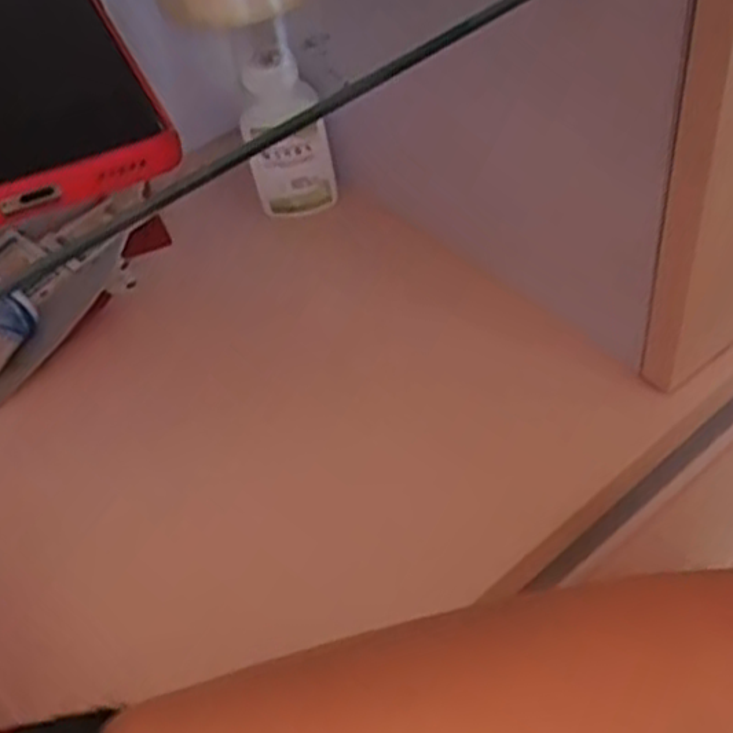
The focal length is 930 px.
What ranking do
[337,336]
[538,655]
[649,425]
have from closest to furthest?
[538,655]
[649,425]
[337,336]

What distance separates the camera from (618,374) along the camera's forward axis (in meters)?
0.43

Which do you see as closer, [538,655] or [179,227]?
[538,655]

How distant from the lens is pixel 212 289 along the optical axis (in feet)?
1.85

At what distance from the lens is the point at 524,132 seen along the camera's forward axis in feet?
1.57

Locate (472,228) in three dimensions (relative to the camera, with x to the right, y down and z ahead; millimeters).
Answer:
(63, -82, 556)

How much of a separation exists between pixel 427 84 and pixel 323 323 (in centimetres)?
14.6

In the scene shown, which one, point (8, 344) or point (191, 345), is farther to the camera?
point (191, 345)

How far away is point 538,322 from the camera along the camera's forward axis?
446 mm

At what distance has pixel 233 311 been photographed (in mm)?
563

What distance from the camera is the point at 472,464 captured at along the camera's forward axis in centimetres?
52.3

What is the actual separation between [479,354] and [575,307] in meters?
0.10

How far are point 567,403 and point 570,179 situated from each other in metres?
0.12

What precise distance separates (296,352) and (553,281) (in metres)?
0.16

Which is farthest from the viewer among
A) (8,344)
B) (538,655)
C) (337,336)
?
(337,336)

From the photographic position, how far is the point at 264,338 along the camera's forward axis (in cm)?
56.1

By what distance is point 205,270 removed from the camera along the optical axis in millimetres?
565

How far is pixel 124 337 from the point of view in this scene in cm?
53.9

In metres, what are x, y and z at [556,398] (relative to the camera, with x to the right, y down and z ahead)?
(0.095, 0.016, 0.464)

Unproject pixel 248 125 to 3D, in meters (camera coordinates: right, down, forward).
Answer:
(-0.065, -0.133, 0.515)

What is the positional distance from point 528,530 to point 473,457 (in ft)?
0.17

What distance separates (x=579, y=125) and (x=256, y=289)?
0.21m
